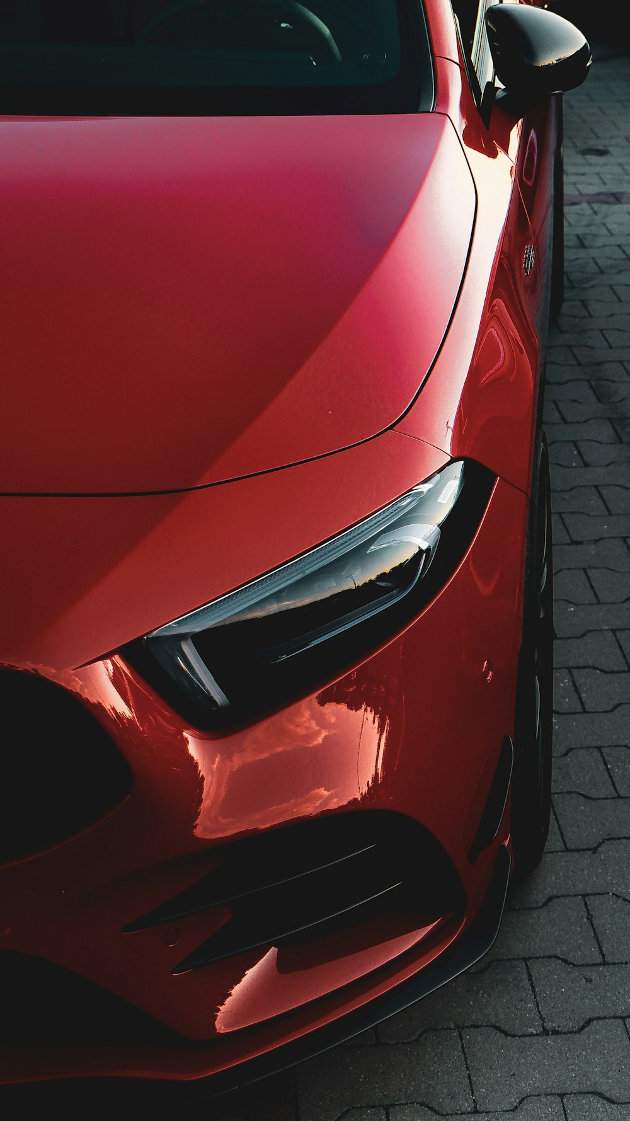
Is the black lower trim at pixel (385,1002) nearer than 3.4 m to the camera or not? yes
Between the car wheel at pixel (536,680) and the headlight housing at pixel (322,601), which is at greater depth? car wheel
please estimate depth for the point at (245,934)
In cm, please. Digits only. 201.7
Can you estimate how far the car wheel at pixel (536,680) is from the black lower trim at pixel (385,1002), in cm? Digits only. 58.0
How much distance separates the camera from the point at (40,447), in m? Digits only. 2.034
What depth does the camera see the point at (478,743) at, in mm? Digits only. 2088
